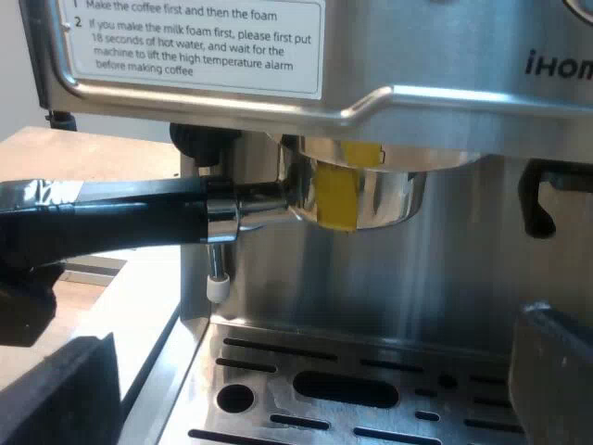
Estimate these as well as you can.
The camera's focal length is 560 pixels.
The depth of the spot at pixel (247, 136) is 29 cm.
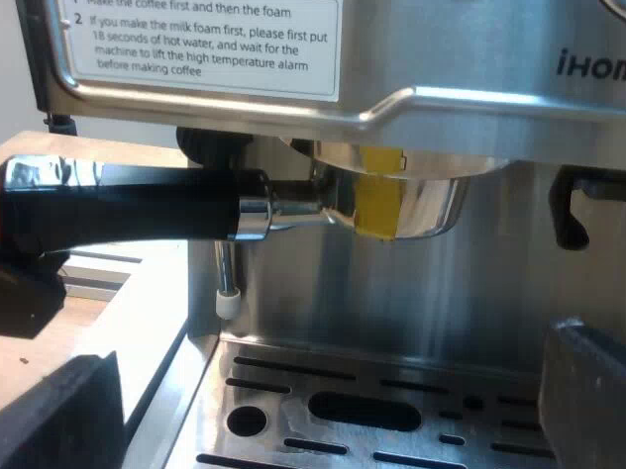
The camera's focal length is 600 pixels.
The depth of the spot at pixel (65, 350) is 40 cm.
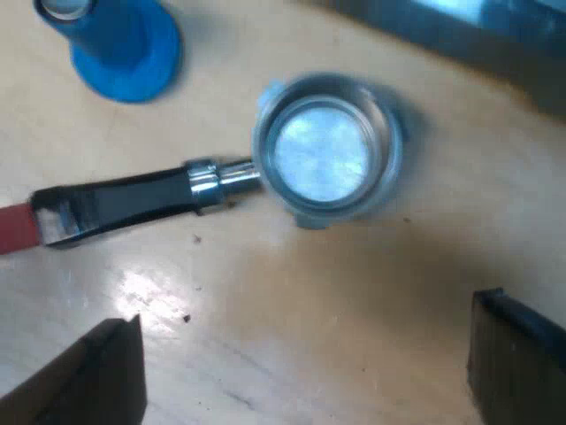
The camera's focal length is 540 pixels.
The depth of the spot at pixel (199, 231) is 25 cm.
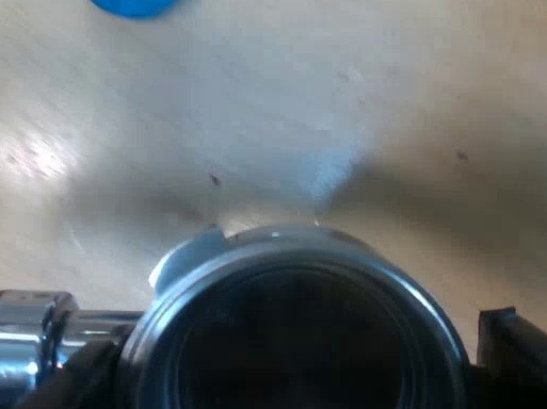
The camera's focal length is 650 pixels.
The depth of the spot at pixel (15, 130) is 29 cm.
